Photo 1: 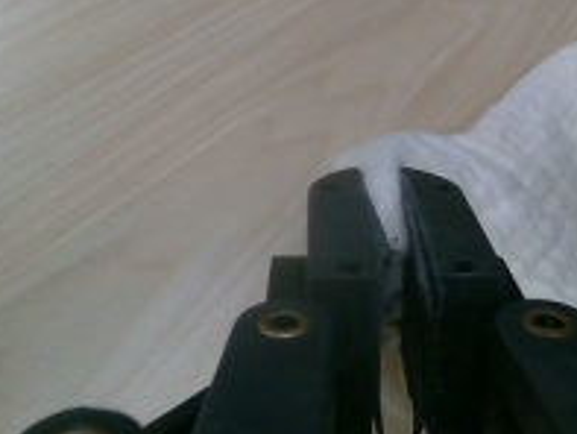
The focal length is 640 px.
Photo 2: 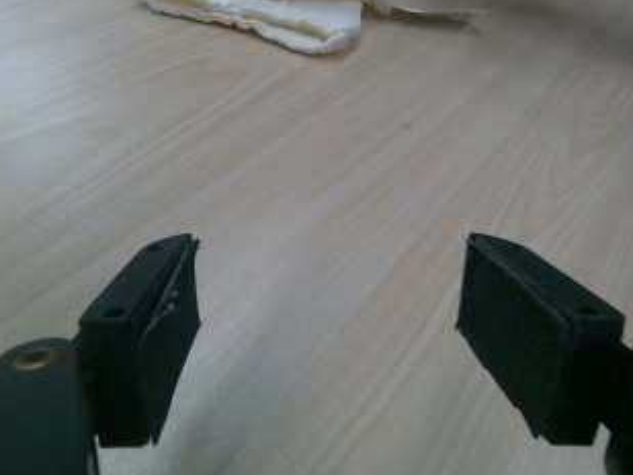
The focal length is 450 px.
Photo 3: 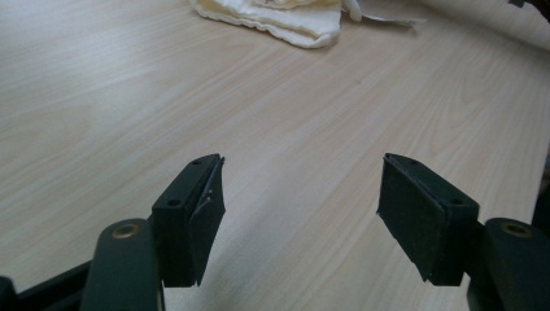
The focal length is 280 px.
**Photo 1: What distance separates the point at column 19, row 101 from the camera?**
Roughly 23.3cm.

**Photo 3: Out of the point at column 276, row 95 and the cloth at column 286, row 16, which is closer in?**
The point at column 276, row 95.

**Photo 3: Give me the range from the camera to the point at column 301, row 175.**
Roughly 17.5cm.

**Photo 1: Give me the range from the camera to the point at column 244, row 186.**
Roughly 22.9cm.

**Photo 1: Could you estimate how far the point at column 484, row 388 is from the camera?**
Roughly 7.6cm.

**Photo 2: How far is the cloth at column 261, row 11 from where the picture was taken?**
Roughly 28.0cm.

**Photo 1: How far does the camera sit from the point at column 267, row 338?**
Roughly 7.0cm.

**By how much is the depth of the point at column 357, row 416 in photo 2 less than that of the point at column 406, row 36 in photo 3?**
15.0cm.

